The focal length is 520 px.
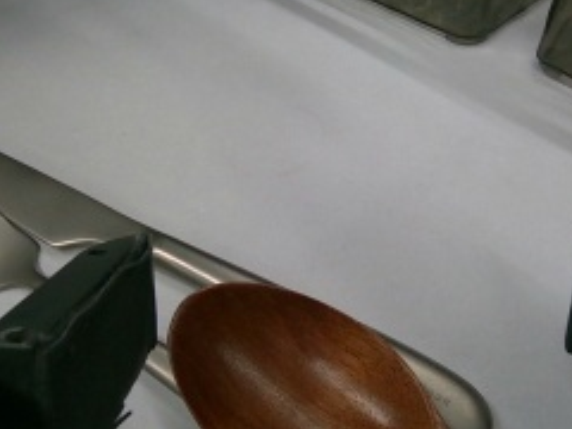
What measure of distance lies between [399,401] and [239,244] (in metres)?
0.074

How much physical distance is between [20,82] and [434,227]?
0.197 m

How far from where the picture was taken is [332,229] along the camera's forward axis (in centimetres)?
16.5

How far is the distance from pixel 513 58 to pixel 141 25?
175 mm

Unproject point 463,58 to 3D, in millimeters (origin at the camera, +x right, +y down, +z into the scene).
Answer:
(74, -65, 214)

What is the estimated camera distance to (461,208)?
164 millimetres

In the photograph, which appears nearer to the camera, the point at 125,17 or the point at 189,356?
the point at 189,356

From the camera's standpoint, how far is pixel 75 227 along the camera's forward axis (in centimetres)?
17.2

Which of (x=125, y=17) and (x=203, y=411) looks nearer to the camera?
(x=203, y=411)

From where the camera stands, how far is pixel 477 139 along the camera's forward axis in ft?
0.599

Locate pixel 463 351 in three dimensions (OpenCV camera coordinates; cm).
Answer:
(4.7, 3.6, 13.3)

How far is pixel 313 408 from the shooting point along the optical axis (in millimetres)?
112

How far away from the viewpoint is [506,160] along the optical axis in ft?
0.572

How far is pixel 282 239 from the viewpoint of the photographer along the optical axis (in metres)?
0.165

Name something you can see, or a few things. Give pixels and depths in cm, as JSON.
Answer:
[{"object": "wooden spoon", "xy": [306, 401], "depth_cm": 11.3}]

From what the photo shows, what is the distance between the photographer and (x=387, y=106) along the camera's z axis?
20.0 cm

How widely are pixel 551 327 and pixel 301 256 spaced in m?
0.073

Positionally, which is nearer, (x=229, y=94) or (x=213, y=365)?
(x=213, y=365)
